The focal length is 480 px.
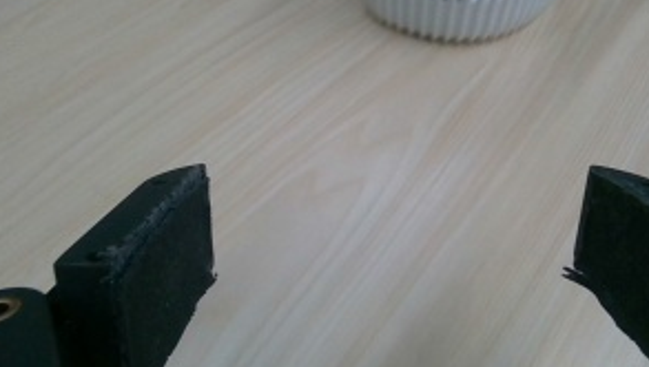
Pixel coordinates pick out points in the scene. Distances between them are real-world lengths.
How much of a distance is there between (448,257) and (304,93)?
120mm

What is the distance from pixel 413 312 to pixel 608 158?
0.126 m

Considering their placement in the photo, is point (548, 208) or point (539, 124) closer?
point (548, 208)

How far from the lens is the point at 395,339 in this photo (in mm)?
181

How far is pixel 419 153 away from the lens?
233 mm

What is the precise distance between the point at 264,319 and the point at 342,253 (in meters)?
0.041

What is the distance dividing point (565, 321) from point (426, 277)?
55 millimetres

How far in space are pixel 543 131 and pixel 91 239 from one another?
0.730 feet

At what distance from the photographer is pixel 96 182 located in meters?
0.235

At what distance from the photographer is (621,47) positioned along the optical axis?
0.901 feet

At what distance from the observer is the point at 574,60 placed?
268mm

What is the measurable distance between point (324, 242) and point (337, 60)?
0.121 meters

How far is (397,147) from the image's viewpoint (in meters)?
0.237

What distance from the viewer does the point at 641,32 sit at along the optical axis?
28.2 cm

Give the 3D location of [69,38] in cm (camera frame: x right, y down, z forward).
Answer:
(-16.1, -9.2, 30.8)

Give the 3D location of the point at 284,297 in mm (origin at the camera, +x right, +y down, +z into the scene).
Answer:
(-15, 45, 194)

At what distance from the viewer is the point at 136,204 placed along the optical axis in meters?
0.083

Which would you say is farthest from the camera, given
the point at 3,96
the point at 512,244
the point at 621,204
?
the point at 3,96

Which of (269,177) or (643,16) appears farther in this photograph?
(643,16)

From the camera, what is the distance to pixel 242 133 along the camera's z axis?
0.816ft

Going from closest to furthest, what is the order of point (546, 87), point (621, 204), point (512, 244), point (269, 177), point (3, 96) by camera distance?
1. point (621, 204)
2. point (512, 244)
3. point (269, 177)
4. point (546, 87)
5. point (3, 96)

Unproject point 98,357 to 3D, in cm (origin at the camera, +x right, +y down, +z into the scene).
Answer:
(-3.2, 2.4, 7.0)

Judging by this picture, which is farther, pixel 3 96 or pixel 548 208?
pixel 3 96
